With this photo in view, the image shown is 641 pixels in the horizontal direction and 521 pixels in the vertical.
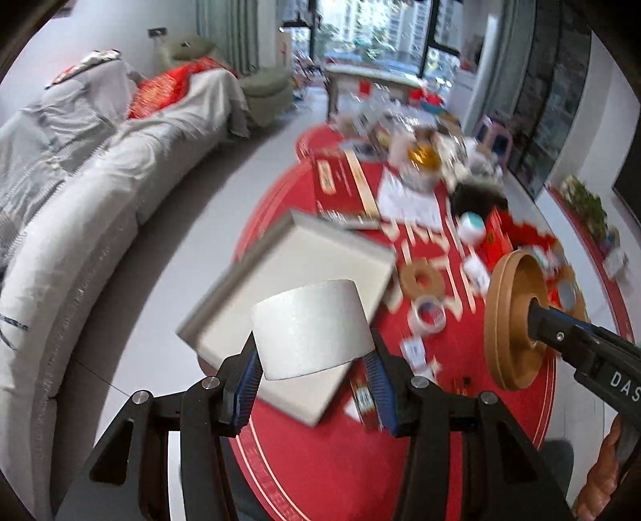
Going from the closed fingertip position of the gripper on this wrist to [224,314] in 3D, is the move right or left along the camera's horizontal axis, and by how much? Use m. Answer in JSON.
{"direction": "left", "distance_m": 0.129}

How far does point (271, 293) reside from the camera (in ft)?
1.182

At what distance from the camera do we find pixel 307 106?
2254 mm

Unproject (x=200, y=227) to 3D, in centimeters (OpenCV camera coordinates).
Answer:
(-52.8, -21.9, 104.5)

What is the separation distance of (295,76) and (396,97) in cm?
188.2

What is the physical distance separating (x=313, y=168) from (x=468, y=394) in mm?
546

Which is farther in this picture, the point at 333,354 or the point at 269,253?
the point at 269,253

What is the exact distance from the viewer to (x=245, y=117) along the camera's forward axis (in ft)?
4.366

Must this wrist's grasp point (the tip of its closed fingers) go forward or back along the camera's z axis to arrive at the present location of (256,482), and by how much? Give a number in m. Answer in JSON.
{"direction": "forward", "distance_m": 0.077}

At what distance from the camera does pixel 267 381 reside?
0.286 meters

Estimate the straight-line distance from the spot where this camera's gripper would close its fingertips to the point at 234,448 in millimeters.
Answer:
224

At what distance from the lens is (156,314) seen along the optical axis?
2.548 feet

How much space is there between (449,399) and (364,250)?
0.350 metres

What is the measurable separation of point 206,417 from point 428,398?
6.6 cm

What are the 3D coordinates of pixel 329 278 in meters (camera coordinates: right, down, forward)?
(0.023, 0.007, 0.382)

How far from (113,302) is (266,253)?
85.2 cm

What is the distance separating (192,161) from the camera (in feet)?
3.572

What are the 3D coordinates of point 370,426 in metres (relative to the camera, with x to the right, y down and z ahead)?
(0.070, 0.188, 0.257)

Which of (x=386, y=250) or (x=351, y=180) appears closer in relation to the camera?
(x=386, y=250)

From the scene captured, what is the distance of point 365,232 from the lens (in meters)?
0.452

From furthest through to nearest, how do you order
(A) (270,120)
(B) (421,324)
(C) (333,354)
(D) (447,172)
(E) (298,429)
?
(A) (270,120)
(D) (447,172)
(B) (421,324)
(E) (298,429)
(C) (333,354)

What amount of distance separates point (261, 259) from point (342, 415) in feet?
0.873

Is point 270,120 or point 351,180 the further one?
point 270,120

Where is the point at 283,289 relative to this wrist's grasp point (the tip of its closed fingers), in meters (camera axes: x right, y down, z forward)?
(-0.046, -0.012, 0.235)

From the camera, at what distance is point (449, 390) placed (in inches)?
11.10

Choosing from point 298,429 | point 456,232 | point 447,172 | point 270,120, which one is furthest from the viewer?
point 270,120

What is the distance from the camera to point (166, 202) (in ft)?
3.686
